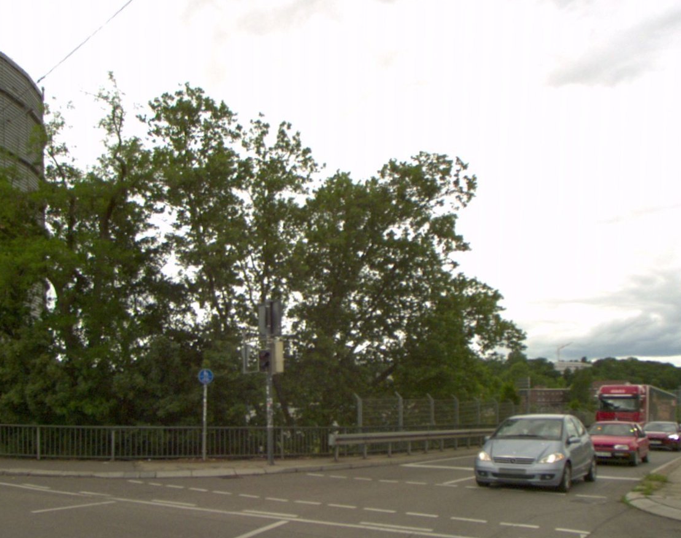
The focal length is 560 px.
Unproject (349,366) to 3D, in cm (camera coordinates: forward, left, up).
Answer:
(2299, -32, -396)

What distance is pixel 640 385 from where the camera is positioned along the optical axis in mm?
40118

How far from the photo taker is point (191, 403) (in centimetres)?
1615

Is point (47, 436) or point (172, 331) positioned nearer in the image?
point (47, 436)

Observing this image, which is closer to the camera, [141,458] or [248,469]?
[248,469]

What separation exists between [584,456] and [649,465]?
30.3 feet

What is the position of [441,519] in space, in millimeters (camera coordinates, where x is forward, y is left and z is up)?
(8242, -1560, -3807)

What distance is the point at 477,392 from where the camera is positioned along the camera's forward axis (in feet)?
102

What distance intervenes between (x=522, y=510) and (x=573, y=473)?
248 centimetres

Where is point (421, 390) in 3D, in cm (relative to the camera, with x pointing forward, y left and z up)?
(2586, -363, -557)

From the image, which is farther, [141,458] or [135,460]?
[141,458]

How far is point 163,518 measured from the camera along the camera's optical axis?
7.99 m

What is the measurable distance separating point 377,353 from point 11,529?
20.5 metres

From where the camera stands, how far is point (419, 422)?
83.5 ft

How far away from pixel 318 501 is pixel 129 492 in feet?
13.3

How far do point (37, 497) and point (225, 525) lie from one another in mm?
4897

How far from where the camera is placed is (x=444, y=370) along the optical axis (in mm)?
24719

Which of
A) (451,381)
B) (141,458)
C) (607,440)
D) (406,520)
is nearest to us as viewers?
(406,520)

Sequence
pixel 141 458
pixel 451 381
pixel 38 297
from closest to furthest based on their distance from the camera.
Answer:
pixel 141 458 < pixel 38 297 < pixel 451 381

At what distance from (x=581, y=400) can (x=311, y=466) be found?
43.5m

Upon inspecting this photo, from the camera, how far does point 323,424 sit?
21.5 metres

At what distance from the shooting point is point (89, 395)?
613 inches

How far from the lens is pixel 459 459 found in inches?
802
